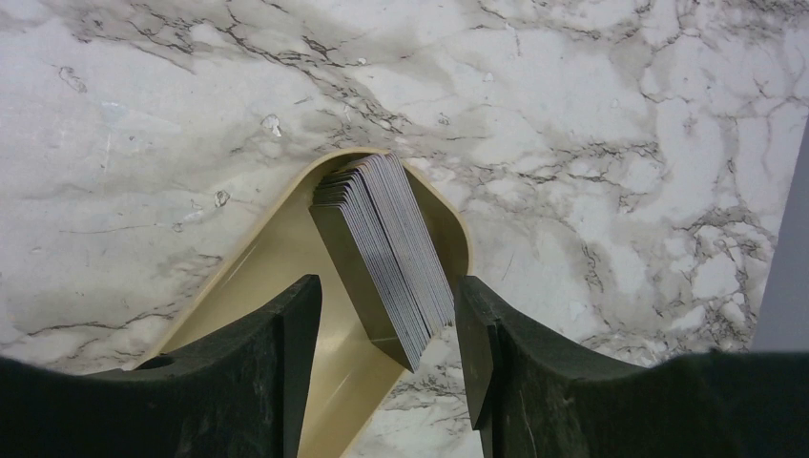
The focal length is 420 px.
fingers to the tan tray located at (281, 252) how far
In cm, please. Leave out the unit.
9.4
